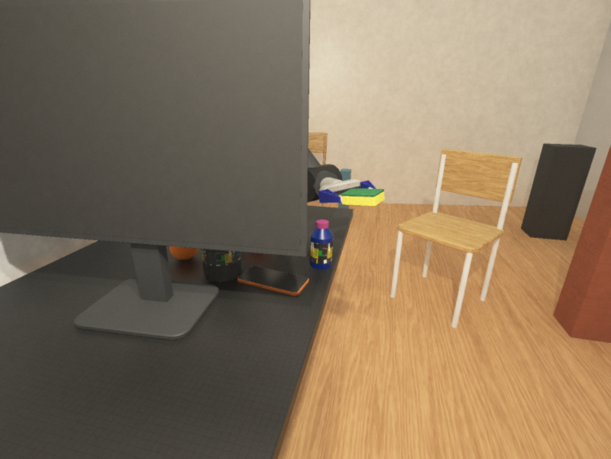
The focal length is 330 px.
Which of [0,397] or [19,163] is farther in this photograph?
[19,163]

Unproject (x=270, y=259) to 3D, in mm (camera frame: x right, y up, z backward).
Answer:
(-90, -78, -844)

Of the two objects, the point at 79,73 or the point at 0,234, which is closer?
the point at 79,73

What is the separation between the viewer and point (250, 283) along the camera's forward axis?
2.366 feet

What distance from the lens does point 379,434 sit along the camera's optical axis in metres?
1.161

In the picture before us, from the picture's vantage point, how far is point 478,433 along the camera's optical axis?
1169 millimetres

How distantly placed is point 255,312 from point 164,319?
16.3cm

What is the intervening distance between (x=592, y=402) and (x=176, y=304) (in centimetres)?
163.2

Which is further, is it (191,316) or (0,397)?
(191,316)

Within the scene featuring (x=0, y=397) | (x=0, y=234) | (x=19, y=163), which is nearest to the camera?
(x=0, y=397)

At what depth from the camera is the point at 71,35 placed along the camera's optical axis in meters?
0.479

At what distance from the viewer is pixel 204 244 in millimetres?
571

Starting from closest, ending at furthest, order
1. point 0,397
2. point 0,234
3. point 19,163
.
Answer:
1. point 0,397
2. point 19,163
3. point 0,234

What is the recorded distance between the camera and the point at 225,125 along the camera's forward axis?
0.491 meters

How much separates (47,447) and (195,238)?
32.2cm

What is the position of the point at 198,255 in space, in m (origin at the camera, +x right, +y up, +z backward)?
(-0.280, -0.069, -0.860)

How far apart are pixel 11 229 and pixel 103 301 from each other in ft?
0.720

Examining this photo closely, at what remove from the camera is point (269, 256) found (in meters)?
0.861

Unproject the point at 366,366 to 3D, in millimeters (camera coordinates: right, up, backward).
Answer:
(271, -612, -1458)

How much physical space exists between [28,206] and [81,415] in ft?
1.308

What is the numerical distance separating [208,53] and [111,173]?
0.259 metres

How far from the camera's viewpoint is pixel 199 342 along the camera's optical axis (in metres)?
0.550

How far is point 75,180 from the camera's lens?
564 mm
